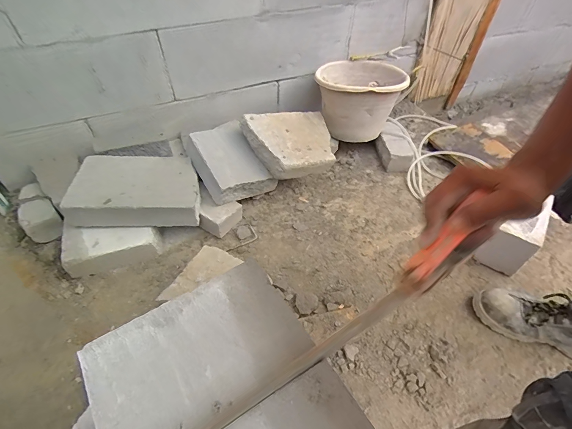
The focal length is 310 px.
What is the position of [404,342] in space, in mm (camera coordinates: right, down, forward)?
(270, 293, 717)

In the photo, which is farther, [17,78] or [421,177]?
[421,177]

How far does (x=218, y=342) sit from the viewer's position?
1.028ft

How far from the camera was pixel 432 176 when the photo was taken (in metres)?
1.112

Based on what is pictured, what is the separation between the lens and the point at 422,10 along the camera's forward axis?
1110mm

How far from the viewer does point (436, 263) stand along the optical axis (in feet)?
0.965

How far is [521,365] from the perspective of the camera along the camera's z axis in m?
0.703

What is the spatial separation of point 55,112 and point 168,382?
0.928 metres

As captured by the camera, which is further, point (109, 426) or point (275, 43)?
point (275, 43)

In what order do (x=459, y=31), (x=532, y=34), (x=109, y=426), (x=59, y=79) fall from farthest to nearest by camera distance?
(x=532, y=34) → (x=459, y=31) → (x=59, y=79) → (x=109, y=426)

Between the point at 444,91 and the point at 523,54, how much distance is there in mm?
528

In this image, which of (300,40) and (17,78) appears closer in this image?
(17,78)

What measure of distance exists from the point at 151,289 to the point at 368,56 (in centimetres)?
106.4

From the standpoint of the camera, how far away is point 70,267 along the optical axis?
2.568 ft

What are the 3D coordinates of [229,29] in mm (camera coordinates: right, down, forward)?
(-164, -537, 914)

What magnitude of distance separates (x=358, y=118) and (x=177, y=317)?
86.6cm

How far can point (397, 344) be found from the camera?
2.343ft

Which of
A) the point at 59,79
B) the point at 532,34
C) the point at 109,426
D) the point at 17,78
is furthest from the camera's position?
the point at 532,34

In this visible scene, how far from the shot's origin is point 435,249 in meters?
0.297

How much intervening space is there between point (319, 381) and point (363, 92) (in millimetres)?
842

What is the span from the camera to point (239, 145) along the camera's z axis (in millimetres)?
939

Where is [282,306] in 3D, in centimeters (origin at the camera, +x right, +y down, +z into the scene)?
(-0.3, 9.9, 33.7)

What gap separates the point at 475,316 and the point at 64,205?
104.8 cm
